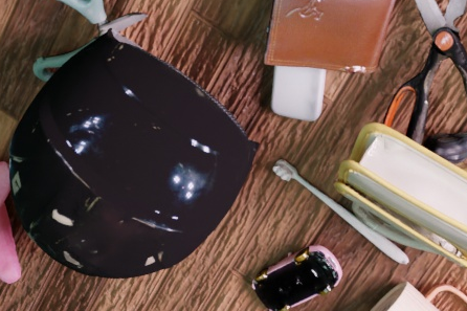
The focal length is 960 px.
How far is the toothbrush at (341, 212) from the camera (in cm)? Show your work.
Edges: (274, 163), (406, 264)
Real span across the line of sight ≈ 18.1 cm
Span in the image = √((406 - 274)² + (264 - 163)²) = 166 px
Depth = focal length · real span / span in the image = 960 · 18.1 / 166 = 104.7 cm
